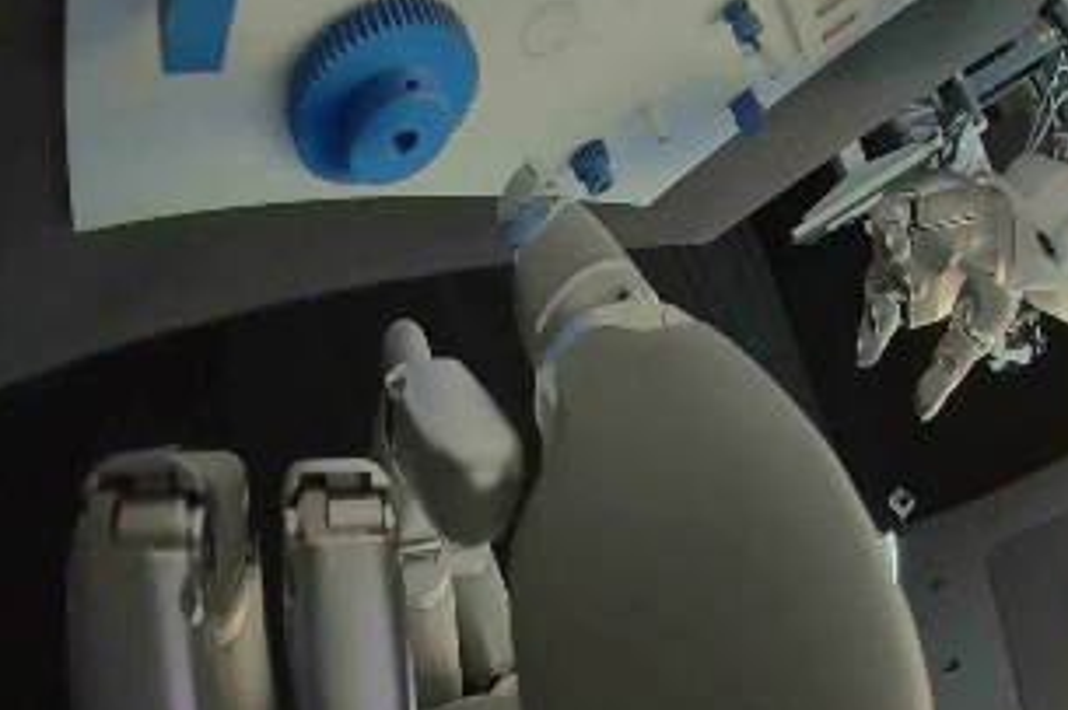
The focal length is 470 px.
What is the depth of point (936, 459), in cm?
231.5
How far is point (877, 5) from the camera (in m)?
0.199
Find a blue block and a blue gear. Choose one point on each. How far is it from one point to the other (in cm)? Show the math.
Blue block: pixel (187, 15), depth ≈ 5.7 cm
Blue gear: pixel (379, 92), depth ≈ 11.3 cm
Difference in the image plane ≈ 2.3 cm
Depth difference = 11.3 - 5.7 = 5.6 cm
Total distance = sqrt(difference in the image plane^2 + depth difference^2) = sqrt(2.3^2 + 5.6^2) = 6.1 cm
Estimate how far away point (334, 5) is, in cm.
10.0
